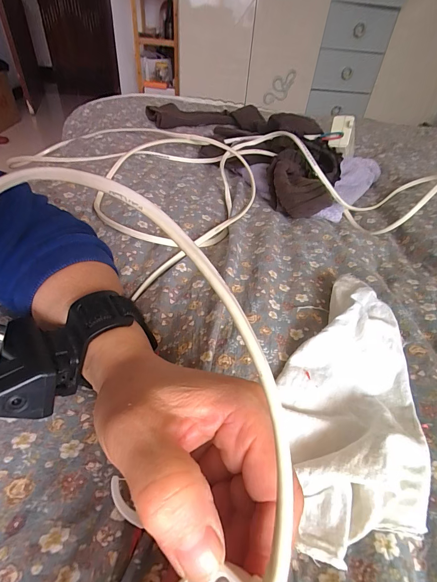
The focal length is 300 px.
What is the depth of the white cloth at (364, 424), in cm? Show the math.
Opposite edges: (336, 279), (368, 533)
True span ≈ 18.9 cm
Span in pixels = sqrt((368 - 336)^2 + (533 - 279)^2) = 256 px
Depth = focal length * true span / span in pixels = 300 * 18.9 / 256 = 22.1 cm
